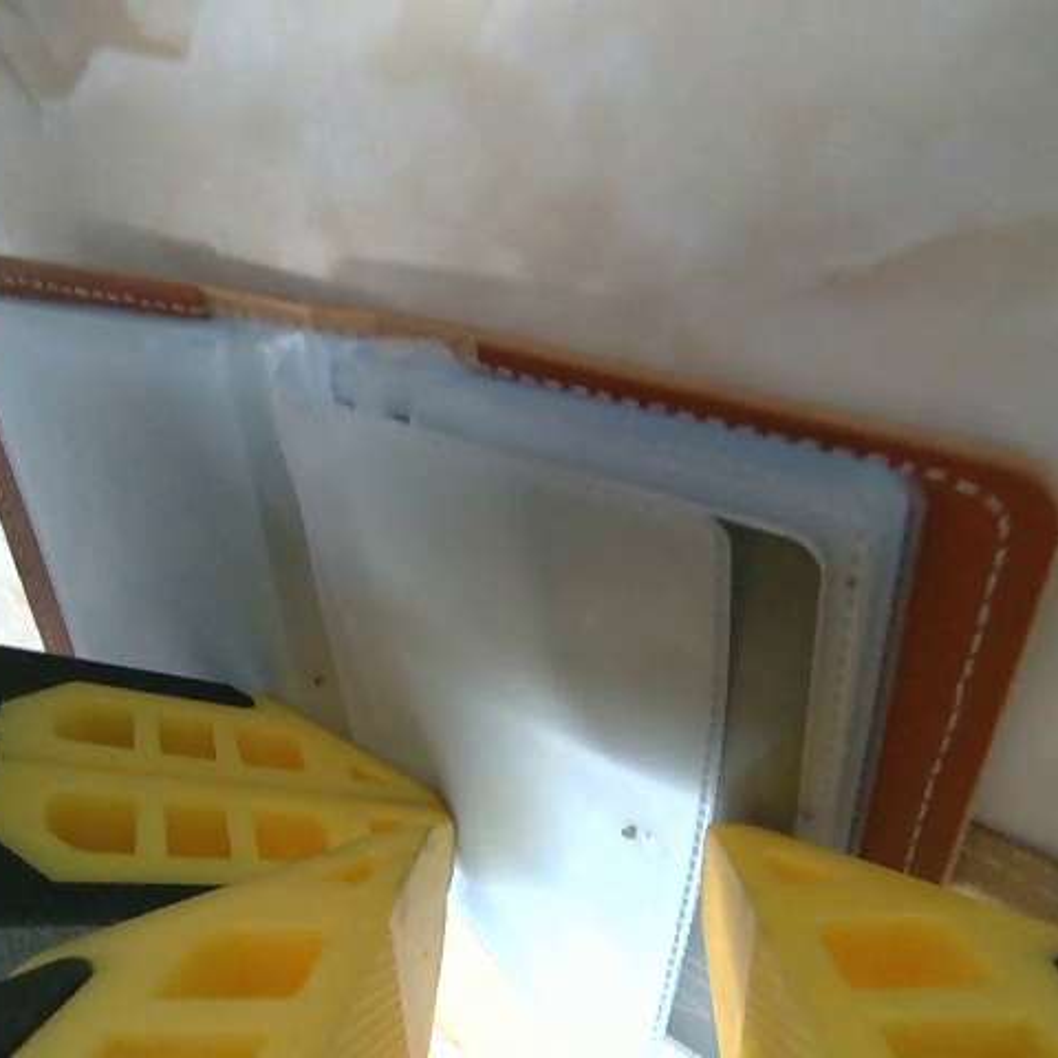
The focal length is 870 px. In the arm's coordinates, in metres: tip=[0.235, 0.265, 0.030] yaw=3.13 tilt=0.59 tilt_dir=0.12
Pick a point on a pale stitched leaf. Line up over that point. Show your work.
Pale stitched leaf: pixel (525, 640)
Where the gripper would land: (634, 791)
Gap right in the picture ≈ -0.014 m
Gap up in the picture ≈ 0.017 m
Picture right, in the arm's axes = (cos(yaw), sin(yaw)) = (cos(3.13), sin(3.13)) = (-1.000, 0.012)
Picture up, in the arm's axes = (-sin(yaw), cos(yaw)) = (-0.012, -1.000)
Move = gap right × picture right + gap up × picture up = -0.014 × (-1.000, 0.012) + 0.017 × (-0.012, -1.000) = (0.014, -0.017) m
Goal = tip + move = (0.235, 0.265) + (0.014, -0.017) = (0.249, 0.248) m
Distance to move = √(0.014² + (-0.017)²) = 0.022 m
Already lined up (within 0.02 m)? 0.022 ≥ 0.02, so no
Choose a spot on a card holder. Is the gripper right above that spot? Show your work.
Card holder: pixel (970, 591)
Where the gripper would land: (634, 791)
Gap right in the picture ≈ 0.029 m
Gap up in the picture ≈ 0.036 m
Picture right, in the arm's axes = (cos(yaw), sin(yaw)) = (cos(3.13), sin(3.13)) = (-1.000, 0.012)
Picture up, in the arm's axes = (-sin(yaw), cos(yaw)) = (-0.012, -1.000)
Move = gap right × picture right + gap up × picture up = 0.029 × (-1.000, 0.012) + 0.036 × (-0.012, -1.000) = (-0.029, -0.036) m
Goal = tip + move = (0.235, 0.265) + (-0.029, -0.036) = (0.206, 0.229) m
Distance to move = √((-0.029)² + (-0.036)²) = 0.046 m
Lined up (within 0.02 m)? 0.046 ≥ 0.02, so no
